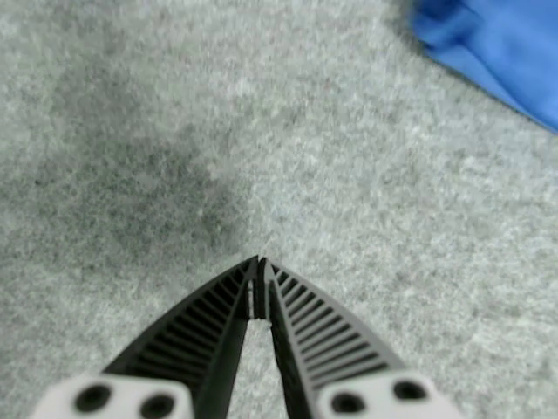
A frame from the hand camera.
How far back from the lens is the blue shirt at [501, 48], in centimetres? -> 16.5 centimetres
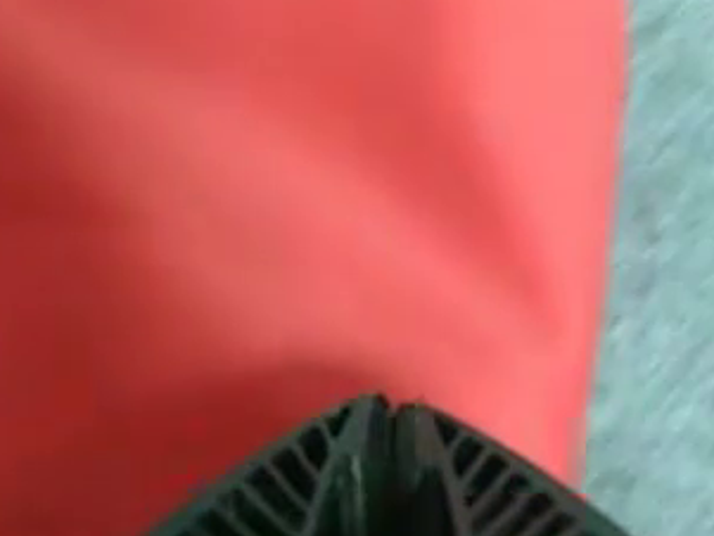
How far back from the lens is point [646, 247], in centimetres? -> 20.5 centimetres
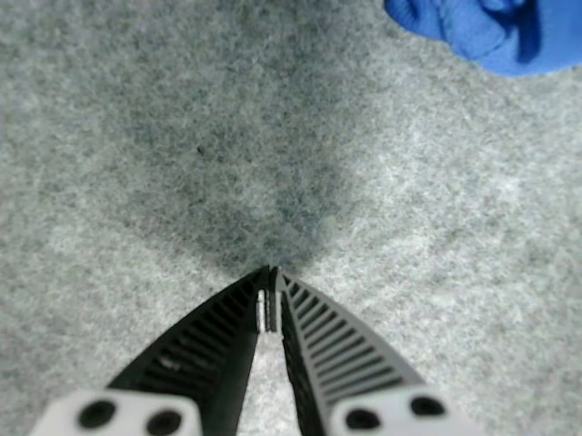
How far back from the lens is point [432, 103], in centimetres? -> 11.7 centimetres
